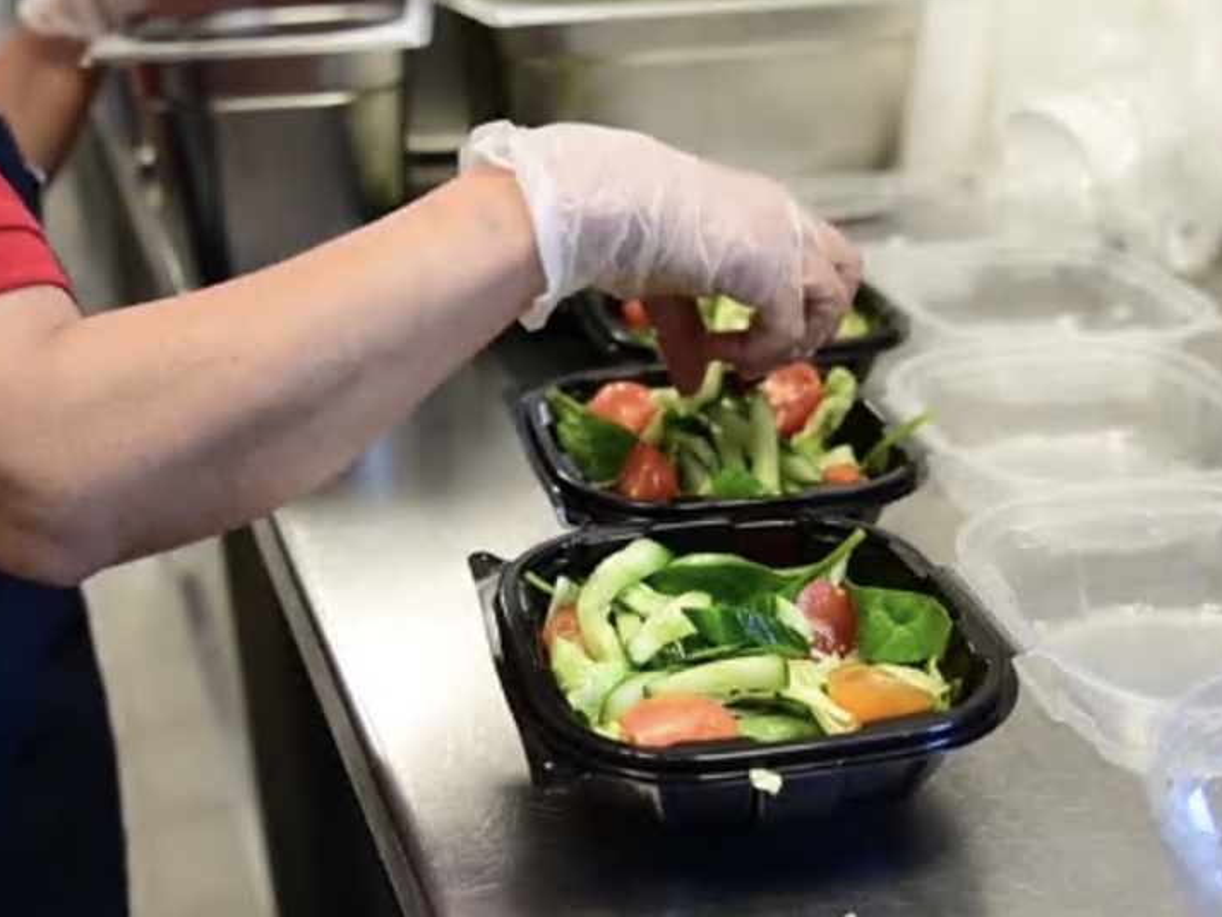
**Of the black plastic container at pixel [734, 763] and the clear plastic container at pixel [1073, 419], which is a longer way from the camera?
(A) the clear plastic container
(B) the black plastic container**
(A) the clear plastic container

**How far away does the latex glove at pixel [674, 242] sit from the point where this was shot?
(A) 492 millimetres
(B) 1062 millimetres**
(B) 1062 millimetres

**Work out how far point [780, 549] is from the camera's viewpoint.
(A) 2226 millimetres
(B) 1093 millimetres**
(B) 1093 millimetres

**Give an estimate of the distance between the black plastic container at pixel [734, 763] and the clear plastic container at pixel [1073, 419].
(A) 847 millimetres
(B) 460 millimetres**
(B) 460 millimetres

